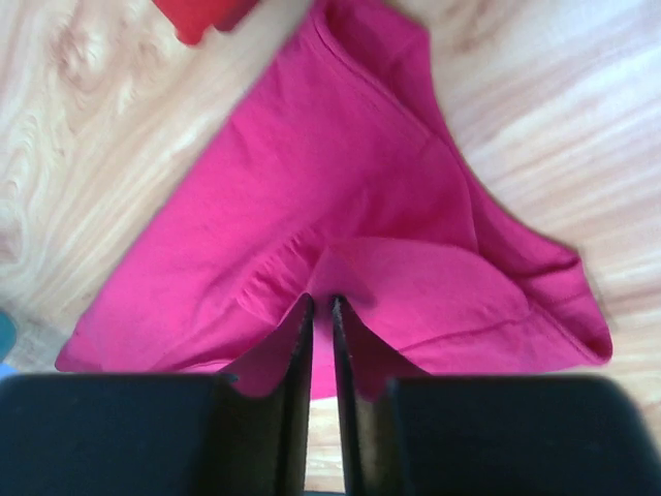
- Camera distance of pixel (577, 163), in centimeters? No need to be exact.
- That's 18 centimeters.
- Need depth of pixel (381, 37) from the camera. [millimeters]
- I'd estimate 168 millimeters.
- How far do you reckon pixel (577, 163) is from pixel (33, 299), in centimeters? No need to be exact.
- Just about 59 centimeters.
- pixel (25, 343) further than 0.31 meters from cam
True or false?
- true
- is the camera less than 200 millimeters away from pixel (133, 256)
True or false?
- false
